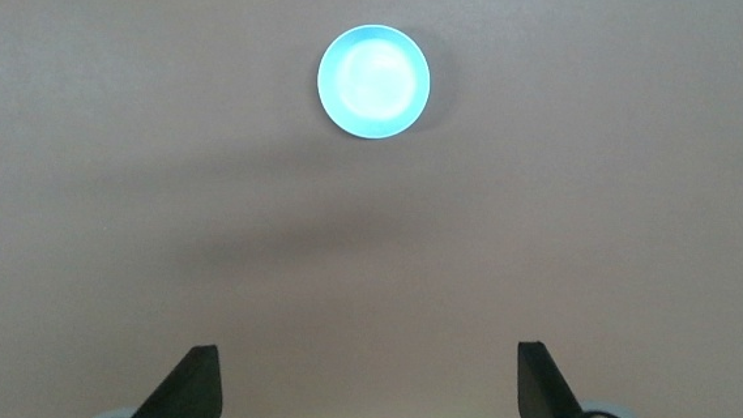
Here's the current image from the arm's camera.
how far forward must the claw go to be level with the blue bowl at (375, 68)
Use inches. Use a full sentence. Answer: Along the gripper's pointing direction, the blue bowl lies ahead of the fingertips by 16.9in.
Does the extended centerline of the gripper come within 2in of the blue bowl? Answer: no
